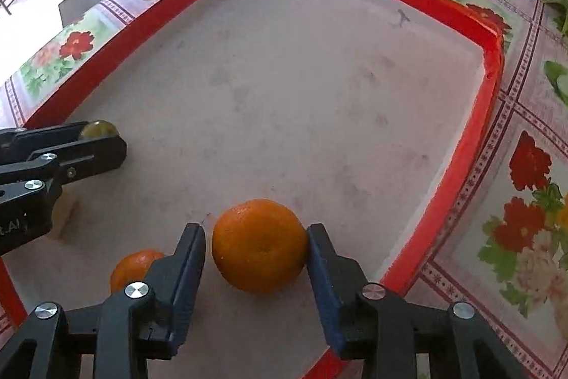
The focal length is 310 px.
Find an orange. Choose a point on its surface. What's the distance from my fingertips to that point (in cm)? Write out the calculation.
Where the fingertips would meet: pixel (253, 237), depth ≈ 12.9 cm
Orange: pixel (257, 240), depth ≈ 10.4 cm
Forward = object depth - fingertip depth = 10.4 - 12.9 = -2.5 cm
Right of the fingertips ≈ 0.1 cm
Down from the fingertips ≈ -0.6 cm
Total distance = √(forward² + right² + down²) = √((-2.5)² + 0.1² + (-0.6)²) = 2.6 cm
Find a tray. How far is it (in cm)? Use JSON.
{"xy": [313, 80], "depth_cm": 16.9}
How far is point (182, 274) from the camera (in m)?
0.087
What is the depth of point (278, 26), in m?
0.194
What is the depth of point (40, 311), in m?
0.061
